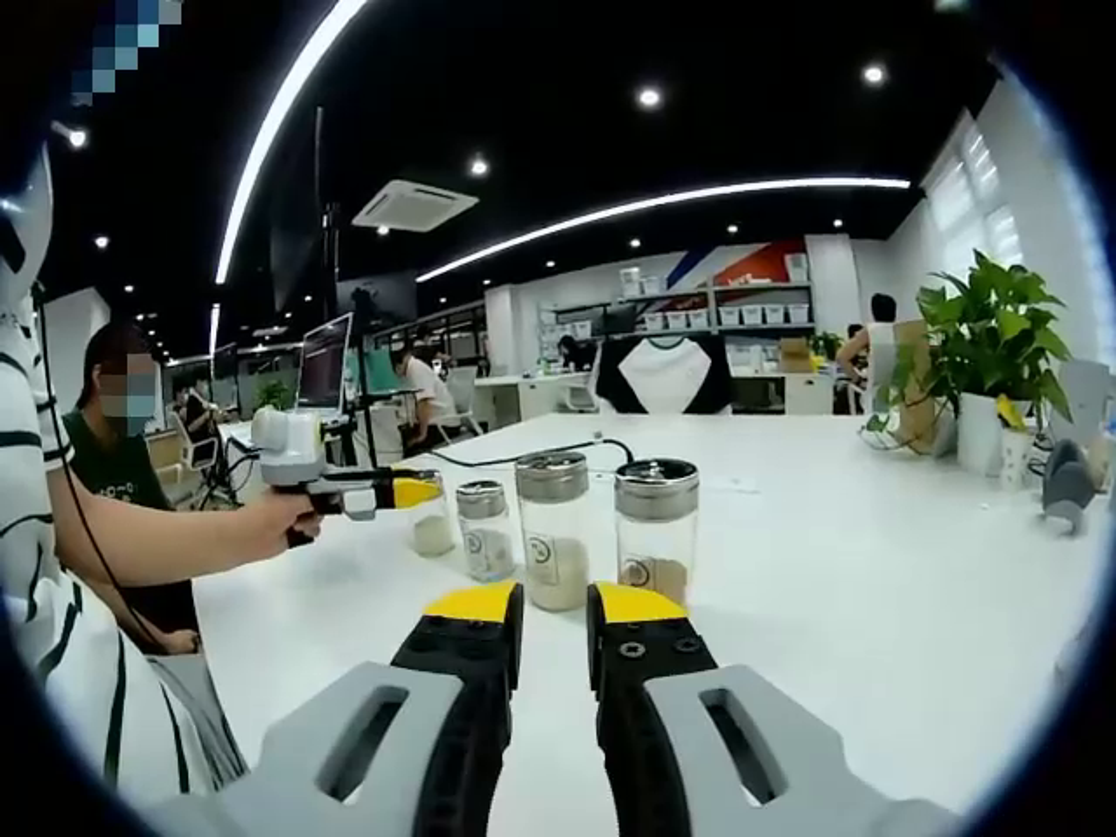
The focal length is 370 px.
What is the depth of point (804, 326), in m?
3.798
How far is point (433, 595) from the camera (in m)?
0.295
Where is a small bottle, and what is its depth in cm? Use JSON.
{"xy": [482, 506], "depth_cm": 30.7}
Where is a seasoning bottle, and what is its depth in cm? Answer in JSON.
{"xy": [656, 489], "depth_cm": 20.1}
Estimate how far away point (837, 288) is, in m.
3.504
